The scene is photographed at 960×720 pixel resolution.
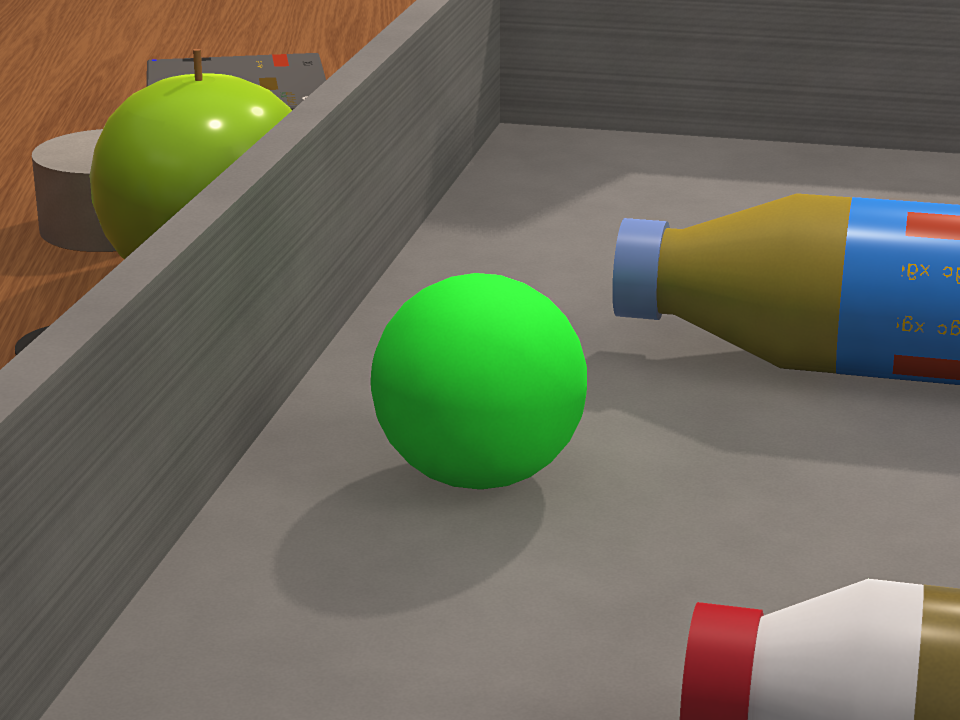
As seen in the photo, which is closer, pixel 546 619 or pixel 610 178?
pixel 546 619

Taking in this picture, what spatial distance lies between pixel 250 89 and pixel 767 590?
26.4cm

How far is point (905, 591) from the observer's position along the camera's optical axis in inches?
14.75

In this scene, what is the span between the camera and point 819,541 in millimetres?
488

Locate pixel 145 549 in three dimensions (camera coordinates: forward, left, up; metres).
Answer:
(0.468, 0.081, -0.046)

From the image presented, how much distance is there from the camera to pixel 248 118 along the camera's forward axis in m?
0.621

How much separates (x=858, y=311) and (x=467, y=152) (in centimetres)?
25.0

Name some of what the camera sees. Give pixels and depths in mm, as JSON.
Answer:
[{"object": "ball", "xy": [479, 381], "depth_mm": 481}]

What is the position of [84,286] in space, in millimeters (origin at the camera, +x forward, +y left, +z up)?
(655, 134, 25)

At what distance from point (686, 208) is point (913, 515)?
0.240 m

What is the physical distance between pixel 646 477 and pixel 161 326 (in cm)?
13.9

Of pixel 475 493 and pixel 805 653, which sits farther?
pixel 475 493

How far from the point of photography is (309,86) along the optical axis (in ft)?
2.601

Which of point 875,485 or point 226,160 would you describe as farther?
point 226,160

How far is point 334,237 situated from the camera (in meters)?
0.598

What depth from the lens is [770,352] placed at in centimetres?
56.7

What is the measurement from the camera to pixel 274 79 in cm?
80.3

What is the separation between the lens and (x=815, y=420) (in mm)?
552
